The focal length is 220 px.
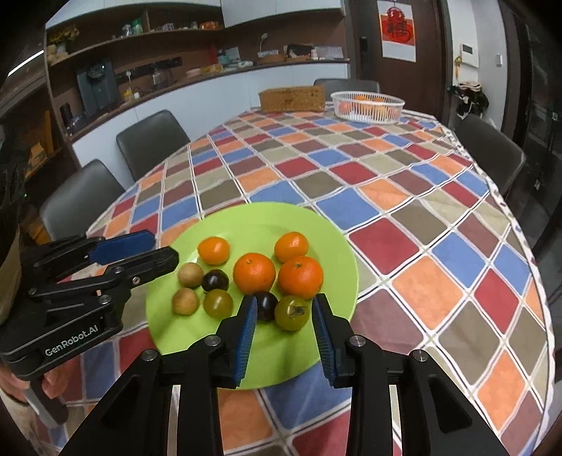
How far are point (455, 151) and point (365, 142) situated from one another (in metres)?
0.269

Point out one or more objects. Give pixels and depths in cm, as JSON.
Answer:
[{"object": "bigger green tomato", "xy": [292, 313], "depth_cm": 15.9}]

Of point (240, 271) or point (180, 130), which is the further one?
point (180, 130)

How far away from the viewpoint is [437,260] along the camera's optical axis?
0.204 metres

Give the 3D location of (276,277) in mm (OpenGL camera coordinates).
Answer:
(-7, -36, -212)

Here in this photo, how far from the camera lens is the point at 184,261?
233 mm

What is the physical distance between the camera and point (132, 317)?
0.649ft

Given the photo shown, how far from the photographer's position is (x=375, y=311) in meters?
0.179

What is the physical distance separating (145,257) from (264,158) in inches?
14.22

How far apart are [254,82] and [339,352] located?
2.073 metres

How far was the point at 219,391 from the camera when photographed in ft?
0.467

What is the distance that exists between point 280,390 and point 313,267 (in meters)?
0.107

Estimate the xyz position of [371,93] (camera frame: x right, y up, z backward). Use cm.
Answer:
(33.9, 57.5, -64.5)

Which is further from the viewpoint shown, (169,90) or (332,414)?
(169,90)

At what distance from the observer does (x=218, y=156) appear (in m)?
0.480

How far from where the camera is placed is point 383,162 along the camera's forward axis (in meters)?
0.371

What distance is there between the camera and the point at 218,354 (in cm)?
7.0

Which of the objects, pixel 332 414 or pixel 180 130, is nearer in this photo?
pixel 332 414
